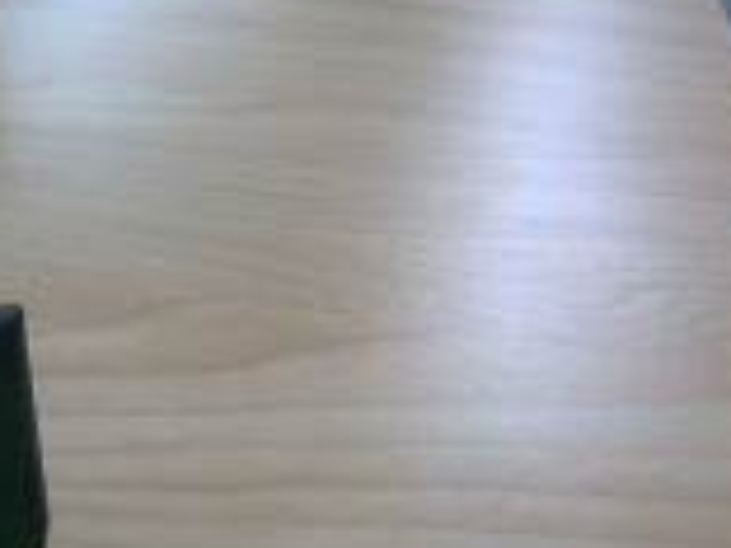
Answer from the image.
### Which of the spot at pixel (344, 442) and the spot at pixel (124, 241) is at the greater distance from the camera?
spot at pixel (124, 241)

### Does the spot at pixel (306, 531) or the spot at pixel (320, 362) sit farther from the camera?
spot at pixel (320, 362)

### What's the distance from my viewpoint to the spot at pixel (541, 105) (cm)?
31.0

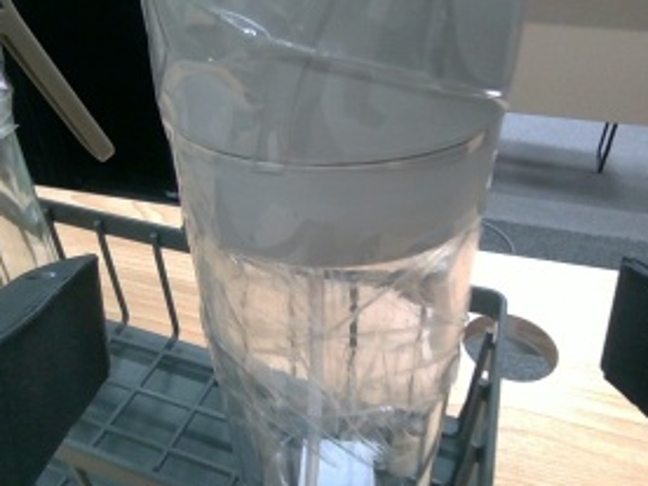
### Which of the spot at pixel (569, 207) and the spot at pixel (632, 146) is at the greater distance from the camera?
spot at pixel (632, 146)

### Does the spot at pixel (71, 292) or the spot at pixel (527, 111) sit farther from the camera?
spot at pixel (527, 111)

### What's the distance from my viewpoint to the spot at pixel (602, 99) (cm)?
129.5

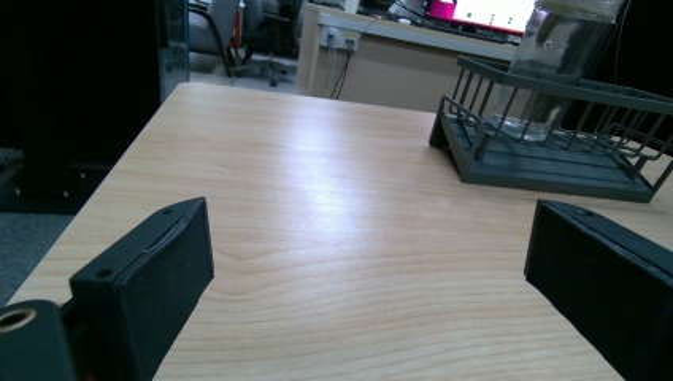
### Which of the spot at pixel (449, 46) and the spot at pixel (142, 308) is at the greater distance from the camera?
spot at pixel (449, 46)

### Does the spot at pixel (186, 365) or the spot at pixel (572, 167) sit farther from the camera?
spot at pixel (572, 167)

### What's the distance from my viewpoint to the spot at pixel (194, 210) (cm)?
8.5

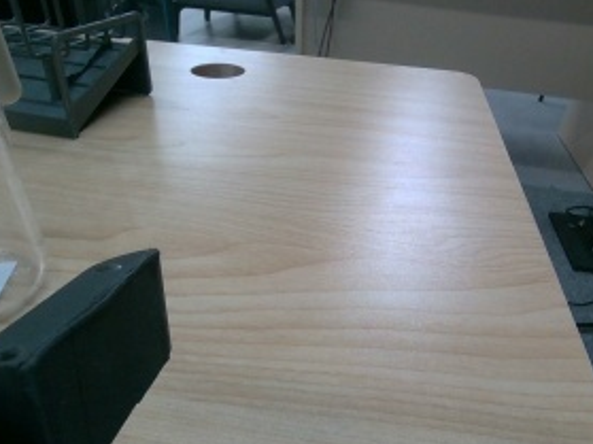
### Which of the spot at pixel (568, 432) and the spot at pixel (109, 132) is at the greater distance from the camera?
spot at pixel (109, 132)

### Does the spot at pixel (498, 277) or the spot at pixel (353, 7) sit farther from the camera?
spot at pixel (353, 7)

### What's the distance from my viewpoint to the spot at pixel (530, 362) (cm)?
15.8

